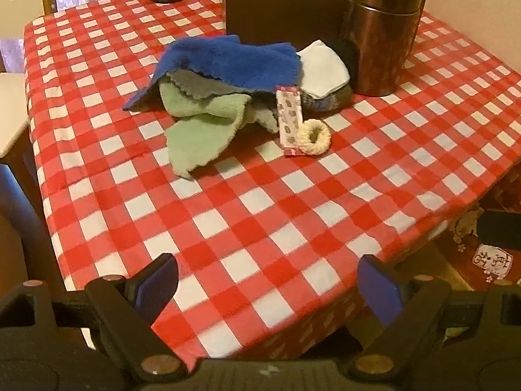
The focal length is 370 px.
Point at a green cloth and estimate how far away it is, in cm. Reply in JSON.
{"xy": [205, 126], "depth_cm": 41.2}
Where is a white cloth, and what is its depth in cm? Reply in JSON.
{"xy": [322, 76], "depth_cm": 47.6}
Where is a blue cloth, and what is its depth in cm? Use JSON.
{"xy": [247, 67], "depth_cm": 45.8}
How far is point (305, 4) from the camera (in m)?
0.53
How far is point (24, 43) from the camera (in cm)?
60.8
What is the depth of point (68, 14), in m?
0.69
